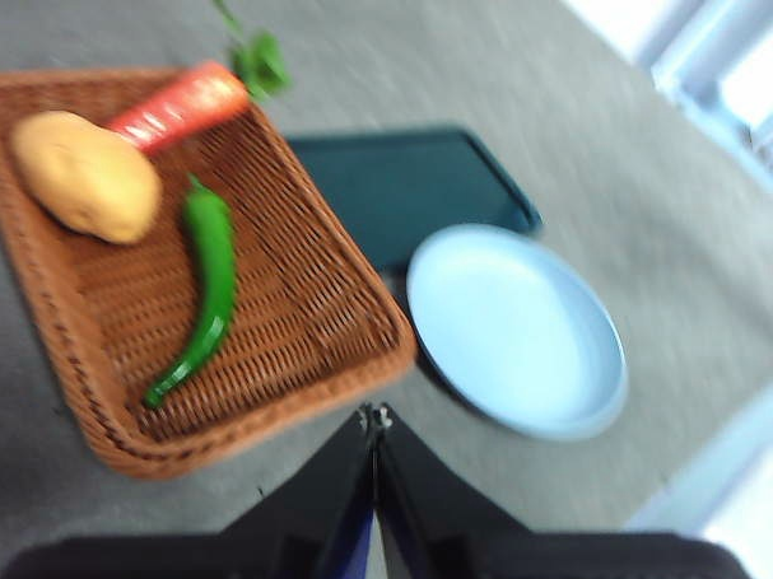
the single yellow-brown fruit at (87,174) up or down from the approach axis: up
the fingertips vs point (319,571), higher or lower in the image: higher
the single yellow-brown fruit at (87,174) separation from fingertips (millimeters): 295
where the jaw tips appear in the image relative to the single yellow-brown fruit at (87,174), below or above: below
